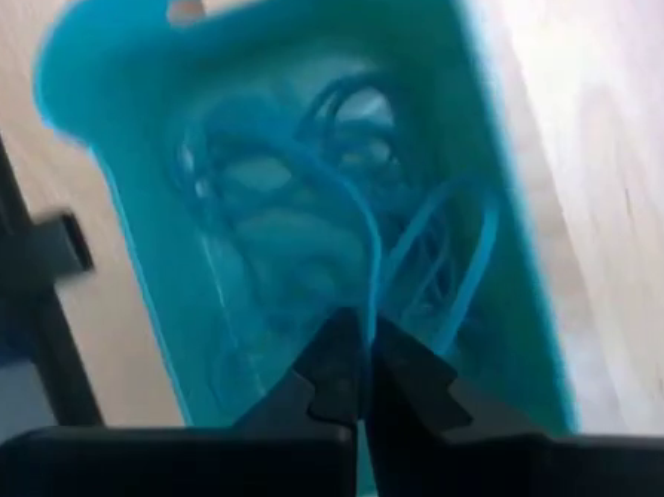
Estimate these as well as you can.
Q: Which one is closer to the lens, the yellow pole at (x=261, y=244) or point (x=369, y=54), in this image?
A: no yellow pole visible
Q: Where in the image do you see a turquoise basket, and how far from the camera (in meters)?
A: (x=137, y=34), 0.125 m
